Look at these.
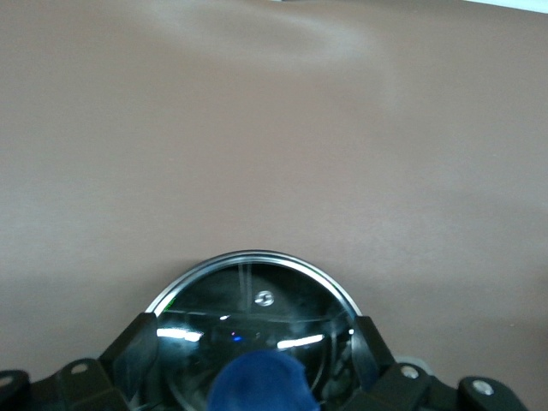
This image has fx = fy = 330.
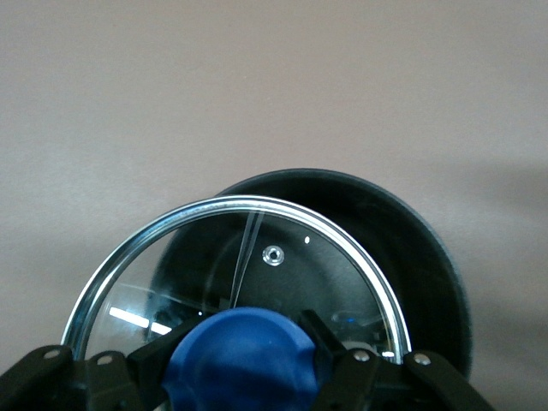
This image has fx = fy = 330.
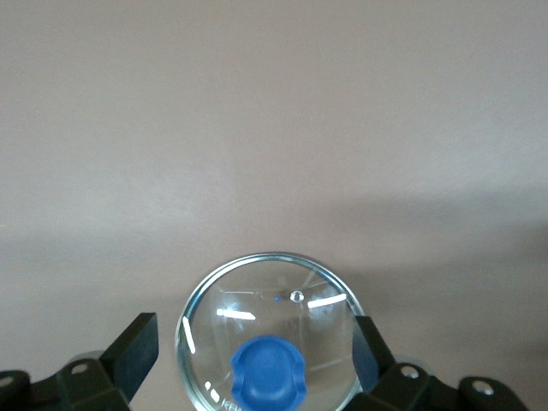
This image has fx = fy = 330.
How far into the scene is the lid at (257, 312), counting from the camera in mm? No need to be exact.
297
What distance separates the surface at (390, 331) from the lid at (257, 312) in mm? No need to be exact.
120
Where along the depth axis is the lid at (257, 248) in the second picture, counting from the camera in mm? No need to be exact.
186
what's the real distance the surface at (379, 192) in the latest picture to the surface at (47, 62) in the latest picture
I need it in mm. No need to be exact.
328
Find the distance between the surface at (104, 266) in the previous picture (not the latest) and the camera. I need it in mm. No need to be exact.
158
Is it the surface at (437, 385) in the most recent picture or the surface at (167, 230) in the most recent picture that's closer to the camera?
surface at (437, 385) in the most recent picture
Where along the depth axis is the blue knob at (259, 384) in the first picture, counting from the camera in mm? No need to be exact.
177
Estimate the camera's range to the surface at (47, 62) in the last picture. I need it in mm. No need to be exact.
306
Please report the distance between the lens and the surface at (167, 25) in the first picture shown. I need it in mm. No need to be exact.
346
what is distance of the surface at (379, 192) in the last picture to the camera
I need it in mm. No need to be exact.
294
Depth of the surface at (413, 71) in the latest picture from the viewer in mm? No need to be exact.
293
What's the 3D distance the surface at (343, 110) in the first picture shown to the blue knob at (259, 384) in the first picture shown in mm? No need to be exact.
286
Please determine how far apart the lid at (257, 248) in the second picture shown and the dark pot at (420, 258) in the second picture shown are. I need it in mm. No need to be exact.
97
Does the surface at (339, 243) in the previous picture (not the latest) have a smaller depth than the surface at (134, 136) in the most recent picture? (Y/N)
Y
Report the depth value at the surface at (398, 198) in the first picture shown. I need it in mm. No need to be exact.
355
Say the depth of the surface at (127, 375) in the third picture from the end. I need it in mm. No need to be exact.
122
